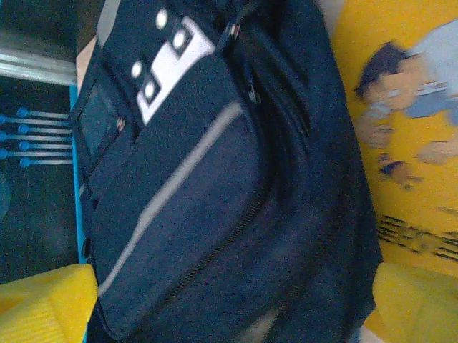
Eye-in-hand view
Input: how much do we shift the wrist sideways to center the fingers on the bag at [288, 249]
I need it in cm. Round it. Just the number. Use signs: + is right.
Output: 3
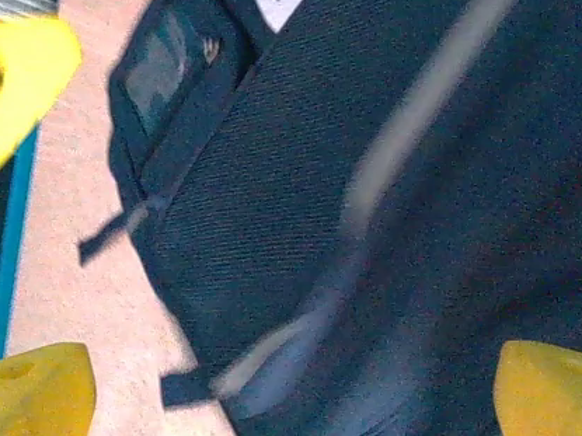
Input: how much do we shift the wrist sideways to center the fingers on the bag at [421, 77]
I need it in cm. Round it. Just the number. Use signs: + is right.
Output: 5
